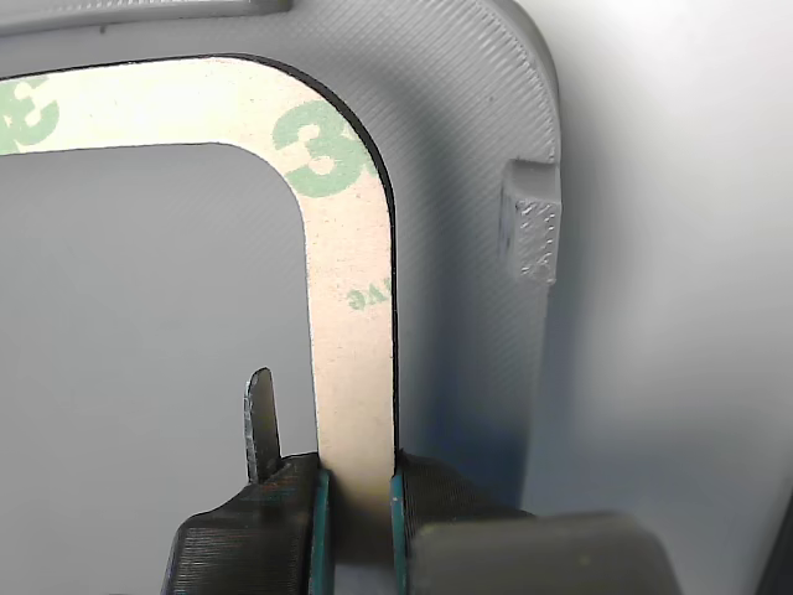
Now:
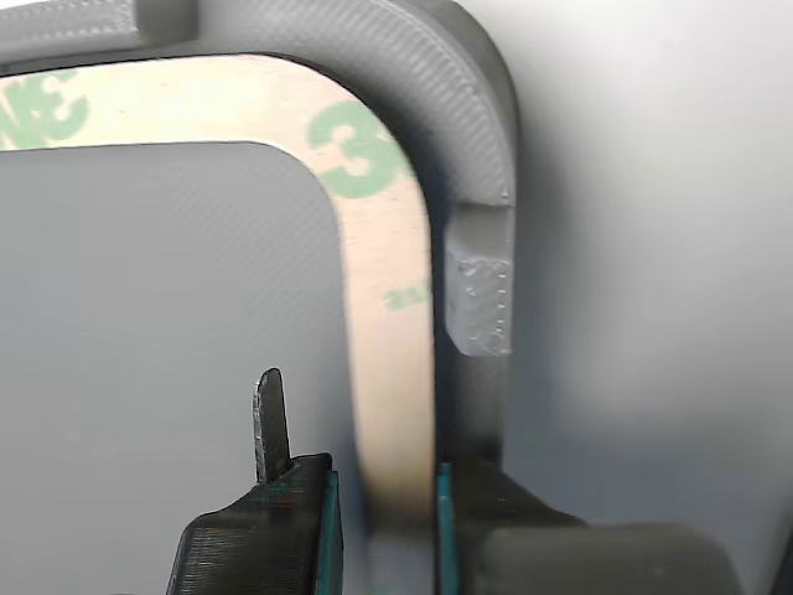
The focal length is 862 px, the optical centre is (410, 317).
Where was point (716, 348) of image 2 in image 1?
[727, 309]
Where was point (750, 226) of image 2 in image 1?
[758, 198]
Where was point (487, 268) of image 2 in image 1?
[540, 208]
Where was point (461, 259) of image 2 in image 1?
[518, 200]
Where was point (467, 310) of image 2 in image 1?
[521, 243]
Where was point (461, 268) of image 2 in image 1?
[518, 207]
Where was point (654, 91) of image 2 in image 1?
[674, 75]
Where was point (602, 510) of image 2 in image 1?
[621, 460]
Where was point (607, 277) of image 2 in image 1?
[630, 240]
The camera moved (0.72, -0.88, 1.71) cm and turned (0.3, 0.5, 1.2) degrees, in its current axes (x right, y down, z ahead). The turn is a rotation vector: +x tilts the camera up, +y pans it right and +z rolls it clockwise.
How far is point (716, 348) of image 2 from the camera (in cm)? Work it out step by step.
Same point in image 1: (727, 309)
Lens distortion: too large to triangulate
Estimated depth ≈ 16.9 cm
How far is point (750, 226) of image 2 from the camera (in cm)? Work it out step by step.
Same point in image 1: (758, 198)
Lens distortion: too large to triangulate
Estimated depth ≈ 15.7 cm
